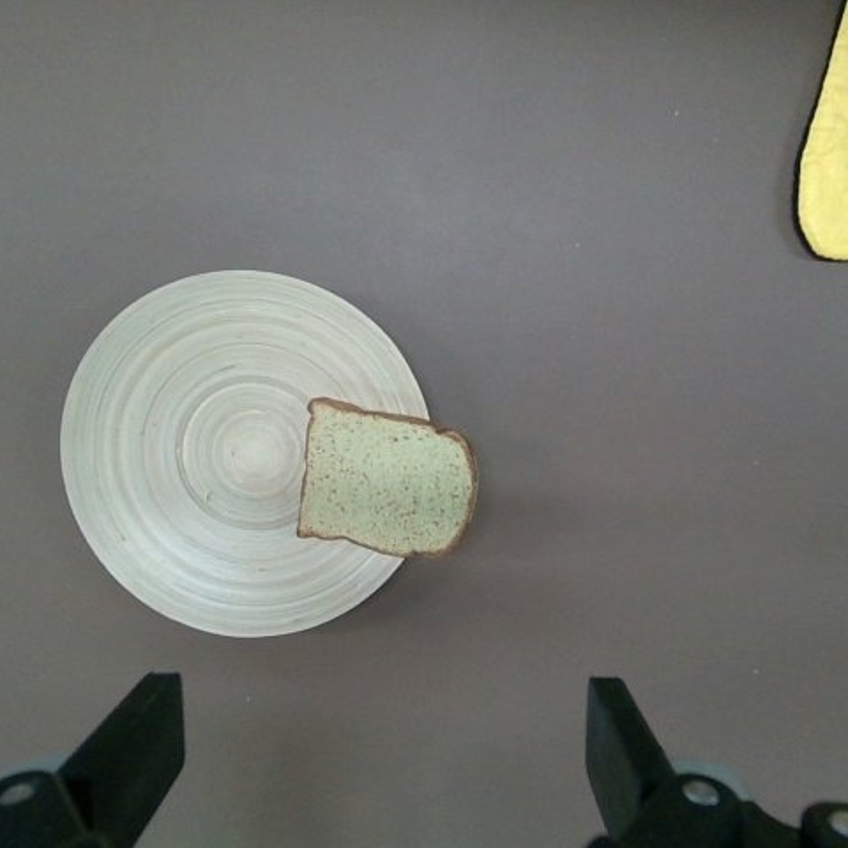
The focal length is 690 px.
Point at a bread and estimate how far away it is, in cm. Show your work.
Location: (387, 486)
Edge pixels: (306, 465), (474, 500)
Apparent size = √((474 - 306)² + (500 - 465)²) = 172 px
True size ≈ 14.1 cm
Depth = focal length × true size / apparent size = 690 × 14.1 / 172 = 56.6 cm
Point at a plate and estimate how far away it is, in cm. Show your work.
Location: (184, 423)
Edge pixels: (206, 629), (270, 275)
Apparent size = √((270 - 206)² + (629 - 275)²) = 360 px
True size ≈ 30.0 cm
Depth = focal length × true size / apparent size = 690 × 30.0 / 360 = 57.5 cm
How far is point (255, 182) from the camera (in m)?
0.555
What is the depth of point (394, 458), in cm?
53.6
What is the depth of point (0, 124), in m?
0.545
